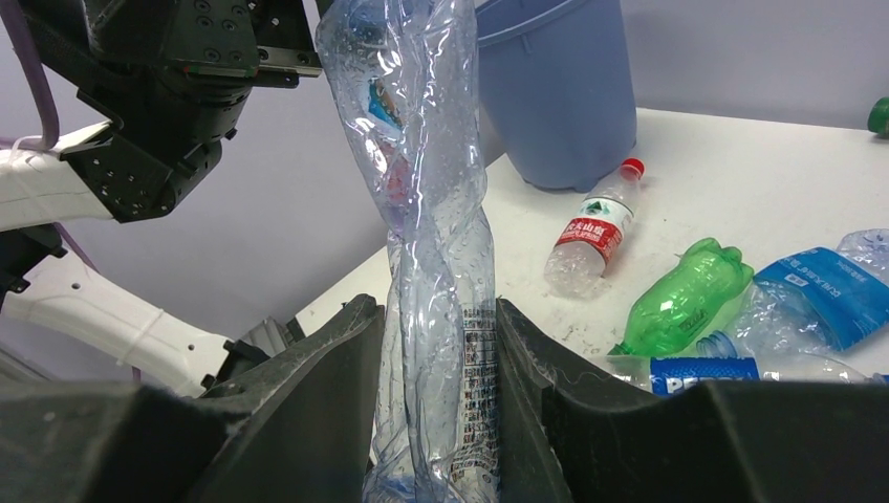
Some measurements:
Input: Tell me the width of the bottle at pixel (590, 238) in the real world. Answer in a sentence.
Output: To fit around the bottle at pixel (590, 238), the fingers should spread 63 millimetres.
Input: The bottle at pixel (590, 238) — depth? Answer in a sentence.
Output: The distance from the camera to the bottle at pixel (590, 238) is 545 millimetres.
